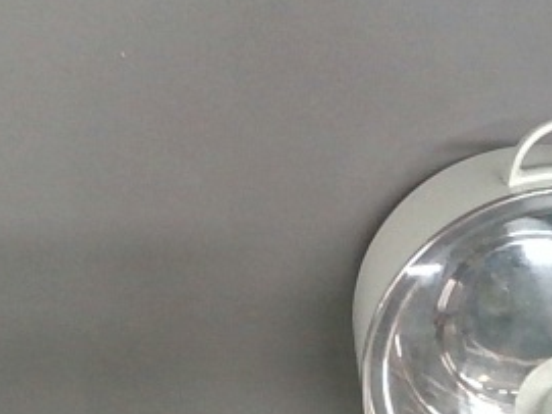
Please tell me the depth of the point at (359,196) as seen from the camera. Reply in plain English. Maybe 0.577m.
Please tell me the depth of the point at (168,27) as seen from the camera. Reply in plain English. Maybe 0.560m.
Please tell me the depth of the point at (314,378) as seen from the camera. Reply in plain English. Maybe 0.613m.
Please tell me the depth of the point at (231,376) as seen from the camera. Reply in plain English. Maybe 0.618m.
